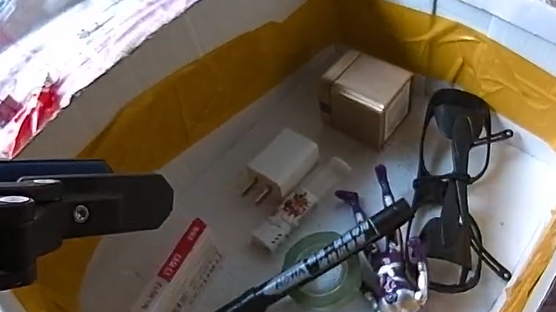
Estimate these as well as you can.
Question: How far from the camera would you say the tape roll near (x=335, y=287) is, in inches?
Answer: 10.4 inches

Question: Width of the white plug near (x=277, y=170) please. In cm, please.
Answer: 3.3 centimetres

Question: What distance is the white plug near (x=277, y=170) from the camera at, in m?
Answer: 0.300 metres

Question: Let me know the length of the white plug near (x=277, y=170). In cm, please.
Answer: 4.9 centimetres

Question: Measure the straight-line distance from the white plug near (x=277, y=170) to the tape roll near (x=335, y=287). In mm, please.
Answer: 88 millimetres

